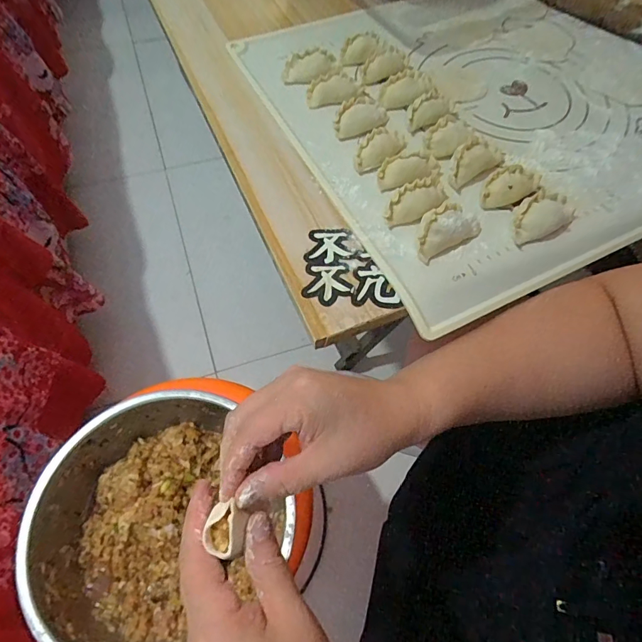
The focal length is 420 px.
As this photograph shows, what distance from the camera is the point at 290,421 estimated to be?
0.236 metres

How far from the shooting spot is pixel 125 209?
3.652 ft

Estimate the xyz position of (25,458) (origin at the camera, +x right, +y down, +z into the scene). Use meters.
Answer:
(-0.360, 0.168, 0.517)

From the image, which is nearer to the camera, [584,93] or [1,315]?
[584,93]

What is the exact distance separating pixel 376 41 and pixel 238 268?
1.633 ft

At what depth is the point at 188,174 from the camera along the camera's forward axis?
1099 mm

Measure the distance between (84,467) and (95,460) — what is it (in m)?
0.012

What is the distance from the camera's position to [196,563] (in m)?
0.221

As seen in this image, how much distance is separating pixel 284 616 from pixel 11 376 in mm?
497

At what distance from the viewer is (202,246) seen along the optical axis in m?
0.955

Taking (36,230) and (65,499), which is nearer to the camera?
(65,499)

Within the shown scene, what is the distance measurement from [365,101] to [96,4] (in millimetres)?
1650

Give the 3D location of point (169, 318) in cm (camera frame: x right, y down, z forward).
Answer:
(-32.2, -0.6, 90.7)

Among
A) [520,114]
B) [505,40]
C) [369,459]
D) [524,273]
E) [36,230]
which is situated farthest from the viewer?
[36,230]

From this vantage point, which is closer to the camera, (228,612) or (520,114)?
(228,612)

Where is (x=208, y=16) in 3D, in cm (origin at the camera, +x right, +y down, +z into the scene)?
(-13.4, -36.3, 50.6)

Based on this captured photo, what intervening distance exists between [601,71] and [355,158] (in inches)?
12.41

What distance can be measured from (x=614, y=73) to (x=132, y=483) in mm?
663

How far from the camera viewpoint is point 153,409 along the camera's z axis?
436 millimetres

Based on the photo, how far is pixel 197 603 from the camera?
0.211m

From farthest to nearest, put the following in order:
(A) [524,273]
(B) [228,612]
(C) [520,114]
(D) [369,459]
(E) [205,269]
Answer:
(E) [205,269] > (C) [520,114] > (A) [524,273] > (D) [369,459] > (B) [228,612]

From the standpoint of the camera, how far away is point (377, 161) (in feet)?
1.225

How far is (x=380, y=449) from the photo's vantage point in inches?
9.86
